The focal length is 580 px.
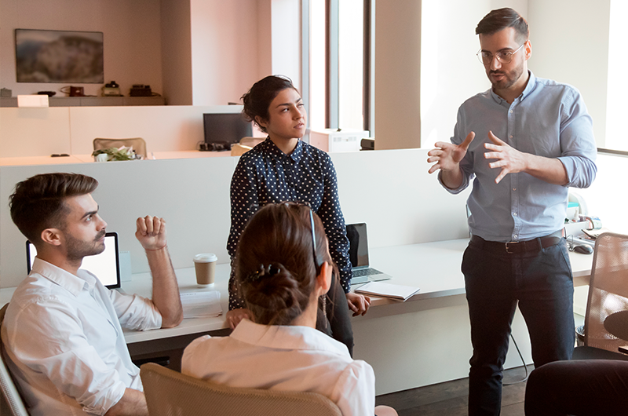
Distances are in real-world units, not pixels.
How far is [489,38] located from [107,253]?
4.90 feet

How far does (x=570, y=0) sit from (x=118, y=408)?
3192 millimetres

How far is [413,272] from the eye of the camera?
239 cm

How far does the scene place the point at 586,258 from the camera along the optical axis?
2.53 m

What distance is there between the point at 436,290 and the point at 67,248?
4.20 ft

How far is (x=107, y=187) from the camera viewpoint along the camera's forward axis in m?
2.28

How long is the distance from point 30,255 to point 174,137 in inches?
159

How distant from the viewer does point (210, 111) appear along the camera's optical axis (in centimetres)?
616

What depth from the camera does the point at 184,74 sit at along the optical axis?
28.0 ft

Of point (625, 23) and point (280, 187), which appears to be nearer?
point (280, 187)

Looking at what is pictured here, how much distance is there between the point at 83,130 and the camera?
5.51 m

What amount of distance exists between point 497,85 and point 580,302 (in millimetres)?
2018

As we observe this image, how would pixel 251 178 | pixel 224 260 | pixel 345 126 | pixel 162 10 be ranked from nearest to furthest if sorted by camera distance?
pixel 251 178 → pixel 224 260 → pixel 345 126 → pixel 162 10

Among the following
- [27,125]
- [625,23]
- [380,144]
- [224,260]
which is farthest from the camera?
[27,125]

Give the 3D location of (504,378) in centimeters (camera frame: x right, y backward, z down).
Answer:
(90, -276, 81)

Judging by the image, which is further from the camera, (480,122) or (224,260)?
(224,260)

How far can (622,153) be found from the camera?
2984 mm

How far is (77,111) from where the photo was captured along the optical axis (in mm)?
5504

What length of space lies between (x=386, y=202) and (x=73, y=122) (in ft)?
12.6

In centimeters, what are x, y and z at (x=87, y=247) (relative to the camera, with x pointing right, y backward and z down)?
(-59, -151, 10)

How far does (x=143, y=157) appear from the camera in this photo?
499 cm

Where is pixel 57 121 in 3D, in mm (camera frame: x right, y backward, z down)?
(-2390, -5418, -809)
